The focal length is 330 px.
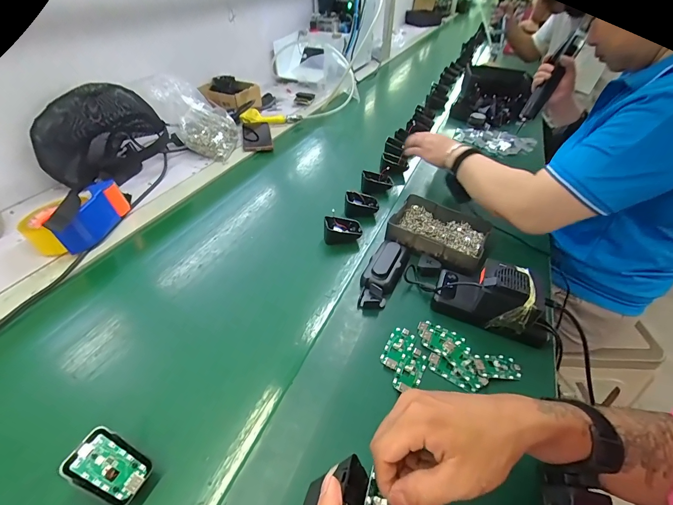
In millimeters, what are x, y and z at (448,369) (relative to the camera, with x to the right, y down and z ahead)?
(140, 147, 413)

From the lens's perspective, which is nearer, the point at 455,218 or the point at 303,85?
the point at 455,218

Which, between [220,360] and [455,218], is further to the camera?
[455,218]

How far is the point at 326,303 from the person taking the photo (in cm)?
49.6

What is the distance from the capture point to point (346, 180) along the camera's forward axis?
0.955 metres

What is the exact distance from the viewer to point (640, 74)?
528mm

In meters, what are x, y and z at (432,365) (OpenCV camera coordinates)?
(0.121, 0.143, 0.418)

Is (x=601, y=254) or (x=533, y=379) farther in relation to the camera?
(x=601, y=254)

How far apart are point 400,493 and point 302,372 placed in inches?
7.66

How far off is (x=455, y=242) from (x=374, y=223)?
16.2 cm

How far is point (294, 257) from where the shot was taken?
58.8 centimetres

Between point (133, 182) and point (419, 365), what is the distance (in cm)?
72.2

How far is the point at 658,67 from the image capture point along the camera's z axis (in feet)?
1.672

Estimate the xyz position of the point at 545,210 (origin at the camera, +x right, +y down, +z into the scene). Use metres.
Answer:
(0.333, -0.067, 0.527)

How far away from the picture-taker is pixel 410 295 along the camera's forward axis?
511 mm

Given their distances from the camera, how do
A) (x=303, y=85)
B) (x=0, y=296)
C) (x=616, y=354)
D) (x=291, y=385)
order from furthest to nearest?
(x=303, y=85), (x=616, y=354), (x=0, y=296), (x=291, y=385)

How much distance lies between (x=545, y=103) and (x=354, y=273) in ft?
2.012

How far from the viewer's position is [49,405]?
1.271 feet

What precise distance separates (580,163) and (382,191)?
0.367 m

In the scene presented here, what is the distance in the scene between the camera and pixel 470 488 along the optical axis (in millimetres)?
227

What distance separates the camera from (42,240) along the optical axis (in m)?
0.533

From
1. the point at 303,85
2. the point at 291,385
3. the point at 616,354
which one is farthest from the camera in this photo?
the point at 303,85

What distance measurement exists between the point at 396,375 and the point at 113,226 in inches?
21.97
